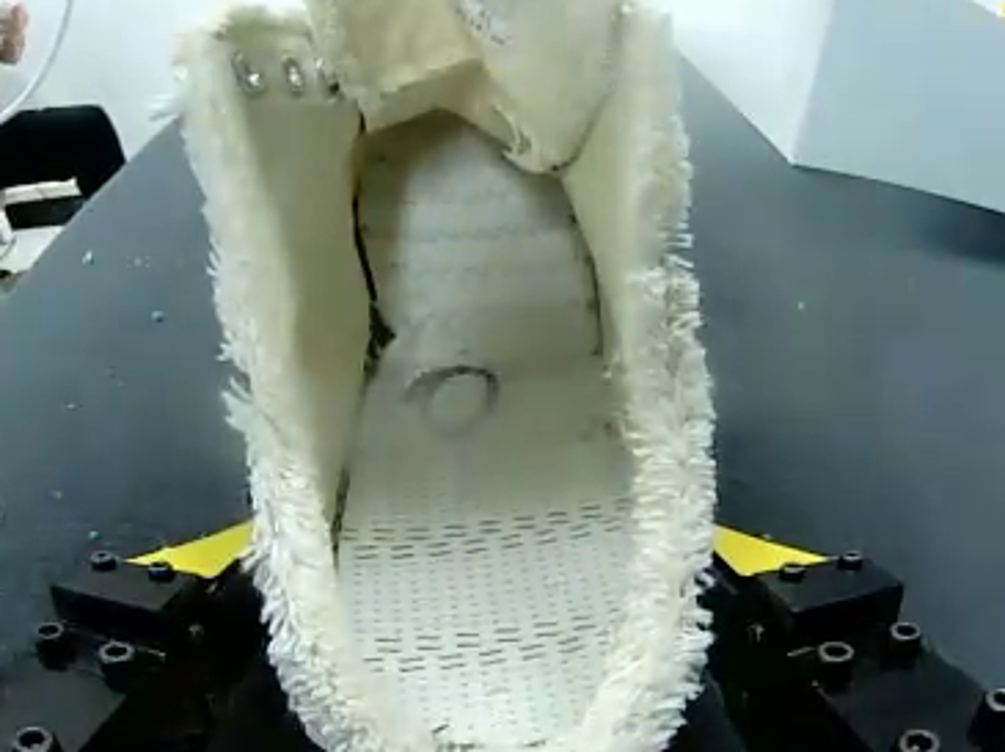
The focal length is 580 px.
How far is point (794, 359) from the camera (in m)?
0.174
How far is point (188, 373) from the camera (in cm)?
15.6
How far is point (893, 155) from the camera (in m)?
0.293
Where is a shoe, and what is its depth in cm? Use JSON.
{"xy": [469, 400], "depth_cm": 14.1}
